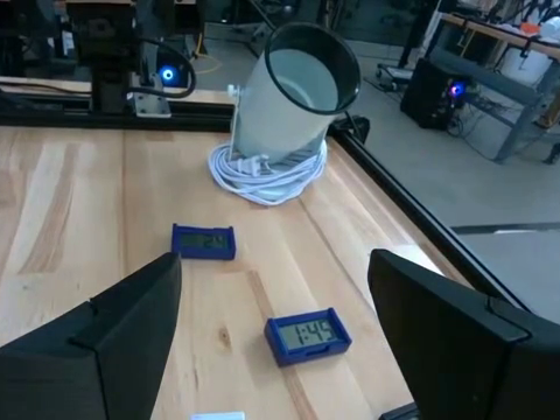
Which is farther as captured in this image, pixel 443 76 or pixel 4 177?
pixel 443 76

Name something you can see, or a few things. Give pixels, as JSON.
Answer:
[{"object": "white cable coil", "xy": [268, 169]}]

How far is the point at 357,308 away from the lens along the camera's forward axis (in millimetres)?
360

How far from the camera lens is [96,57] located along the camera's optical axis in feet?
1.548

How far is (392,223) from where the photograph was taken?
489 millimetres

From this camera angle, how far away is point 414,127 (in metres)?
3.392

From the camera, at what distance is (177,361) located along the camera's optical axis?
0.276 metres

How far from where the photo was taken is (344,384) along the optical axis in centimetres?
29.4

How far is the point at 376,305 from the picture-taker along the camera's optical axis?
0.105 metres

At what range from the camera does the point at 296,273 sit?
0.379 metres

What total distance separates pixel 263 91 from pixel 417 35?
4161mm

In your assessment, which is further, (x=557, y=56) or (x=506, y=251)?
(x=557, y=56)

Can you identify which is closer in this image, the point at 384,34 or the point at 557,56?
the point at 557,56

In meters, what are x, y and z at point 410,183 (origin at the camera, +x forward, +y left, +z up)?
(2.511, -0.827, 0.169)

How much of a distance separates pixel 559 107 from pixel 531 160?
43.8 centimetres

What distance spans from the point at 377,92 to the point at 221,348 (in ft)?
13.490

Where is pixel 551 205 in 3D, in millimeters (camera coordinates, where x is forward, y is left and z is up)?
(2678, -1805, 28)

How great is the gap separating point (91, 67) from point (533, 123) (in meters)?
3.622
